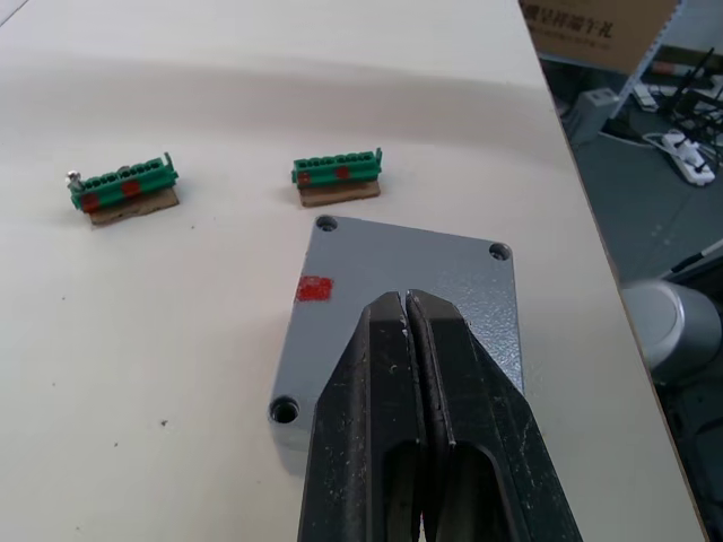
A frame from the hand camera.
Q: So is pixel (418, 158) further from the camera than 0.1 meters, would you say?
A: Yes.
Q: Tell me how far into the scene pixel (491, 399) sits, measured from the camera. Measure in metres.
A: 0.064
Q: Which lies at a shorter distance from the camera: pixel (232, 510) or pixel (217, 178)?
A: pixel (232, 510)
